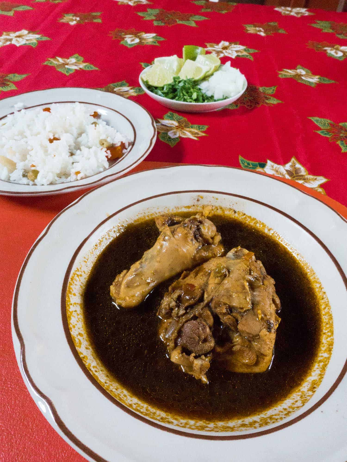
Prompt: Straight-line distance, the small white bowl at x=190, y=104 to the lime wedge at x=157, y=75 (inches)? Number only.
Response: 2.9

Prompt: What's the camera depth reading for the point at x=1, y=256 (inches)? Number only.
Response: 13.1

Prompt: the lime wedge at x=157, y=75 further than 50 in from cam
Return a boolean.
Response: false

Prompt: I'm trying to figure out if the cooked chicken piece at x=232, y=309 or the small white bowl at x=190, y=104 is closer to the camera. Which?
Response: cooked chicken piece

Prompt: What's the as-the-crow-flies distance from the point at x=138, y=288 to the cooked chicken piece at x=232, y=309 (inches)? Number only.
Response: 3.0

